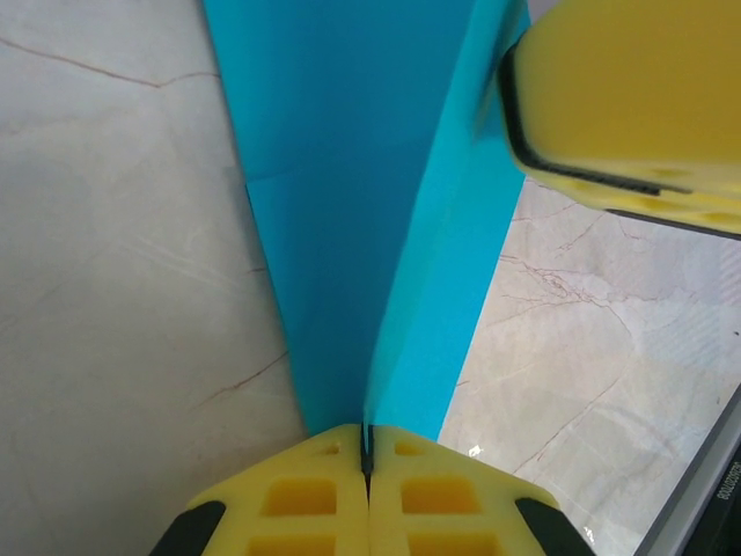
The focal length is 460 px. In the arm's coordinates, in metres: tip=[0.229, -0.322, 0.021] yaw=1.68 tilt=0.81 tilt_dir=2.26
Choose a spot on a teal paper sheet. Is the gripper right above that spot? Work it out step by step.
Teal paper sheet: at (384, 182)
Going straight down, the gripper lands at: (353, 444)
Offset right in the picture ≈ -0.006 m, ignoring height (the point only appears right of the landing spot because of the viewpoint)
Offset up in the picture ≈ 0.052 m
Picture right, in the arm's axes = (cos(yaw), sin(yaw)) = (cos(1.68), sin(1.68)) = (-0.109, 0.994)
Picture up, in the arm's axes = (-sin(yaw), cos(yaw)) = (-0.994, -0.109)
Move = offset right × picture right + offset up × picture up = -0.006 × (-0.109, 0.994) + 0.052 × (-0.994, -0.109) = (-0.051, -0.012) m
Target = tip + move = (0.229, -0.322) + (-0.051, -0.012) = (0.178, -0.334) m
Length of the move = √((-0.051)² + (-0.012)²) = 0.052 m
Lined up (within 0.02 m)? 0.052 ≥ 0.02, so no
